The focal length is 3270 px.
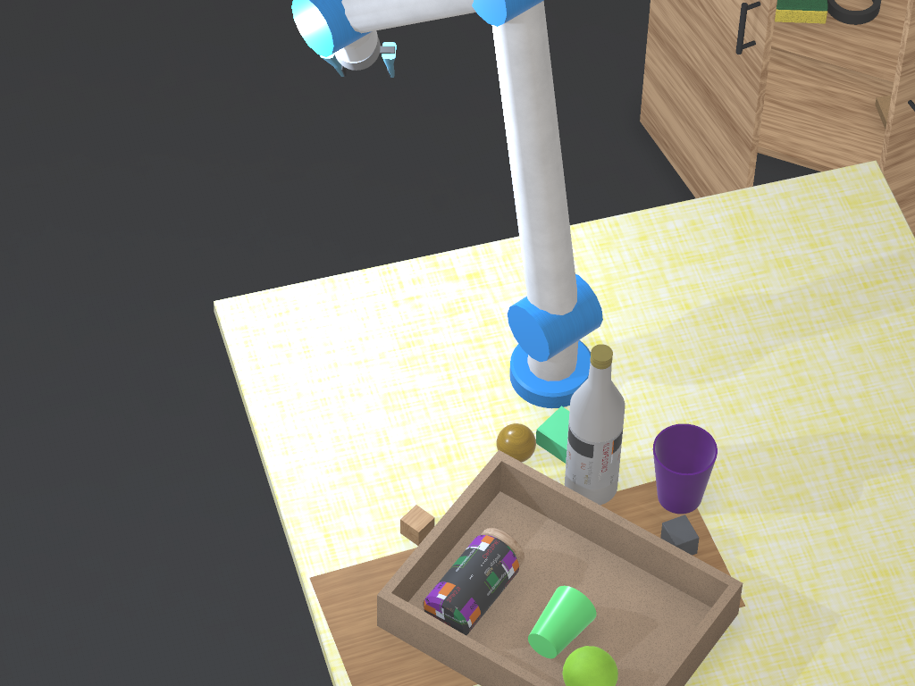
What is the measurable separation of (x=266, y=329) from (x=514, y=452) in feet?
1.455

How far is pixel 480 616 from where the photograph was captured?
14.674 feet

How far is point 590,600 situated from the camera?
446.7 centimetres

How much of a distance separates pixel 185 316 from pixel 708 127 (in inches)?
38.98

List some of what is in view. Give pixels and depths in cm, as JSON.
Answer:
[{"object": "block", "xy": [681, 534], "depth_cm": 456.6}, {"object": "cube", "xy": [416, 524], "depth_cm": 457.6}]

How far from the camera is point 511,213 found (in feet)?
19.623

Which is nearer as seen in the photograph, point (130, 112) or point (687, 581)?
point (687, 581)

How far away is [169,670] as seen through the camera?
534.9 centimetres

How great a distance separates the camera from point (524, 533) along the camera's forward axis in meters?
4.606

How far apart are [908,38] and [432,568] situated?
1.351 meters

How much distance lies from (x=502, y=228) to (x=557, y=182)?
1.478m

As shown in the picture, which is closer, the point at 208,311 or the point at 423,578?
the point at 423,578

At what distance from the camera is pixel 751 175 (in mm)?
5759

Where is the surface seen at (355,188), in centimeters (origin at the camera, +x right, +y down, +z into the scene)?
(-18.8, -28.5, 601.4)

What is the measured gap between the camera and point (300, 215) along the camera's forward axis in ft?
19.586

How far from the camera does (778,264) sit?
4930 mm

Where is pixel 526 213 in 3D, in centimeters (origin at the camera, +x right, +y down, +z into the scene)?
(9.5, -17.8, 451.2)

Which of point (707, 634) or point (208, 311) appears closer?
point (707, 634)
